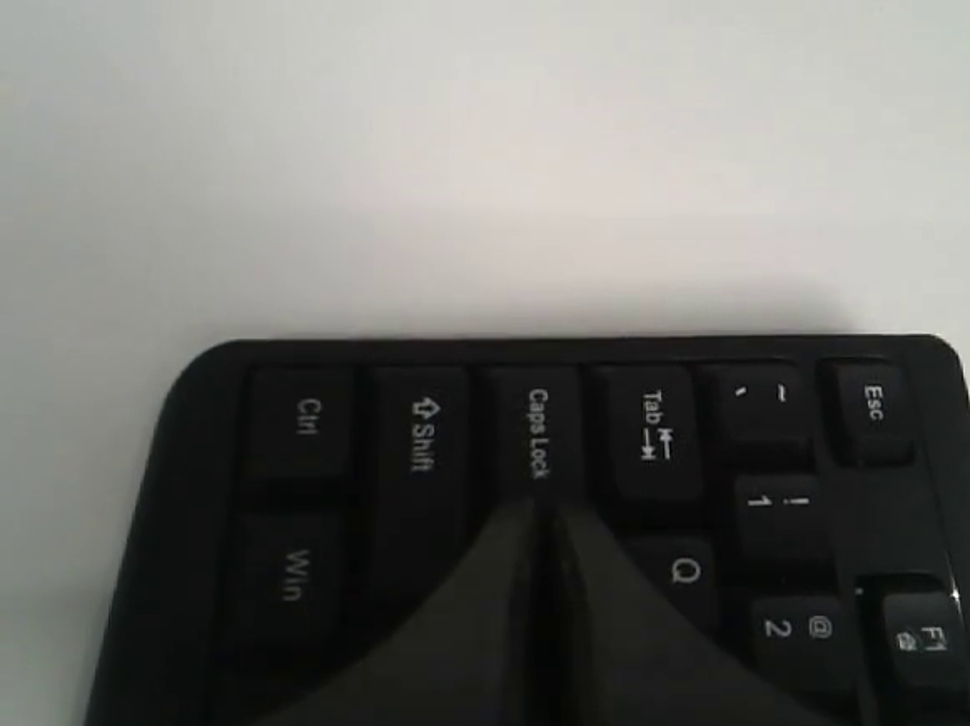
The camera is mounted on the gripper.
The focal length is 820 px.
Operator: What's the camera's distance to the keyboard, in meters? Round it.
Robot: Looks like 0.13 meters.
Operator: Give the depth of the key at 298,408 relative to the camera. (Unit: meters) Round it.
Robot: 0.13 meters, roughly.
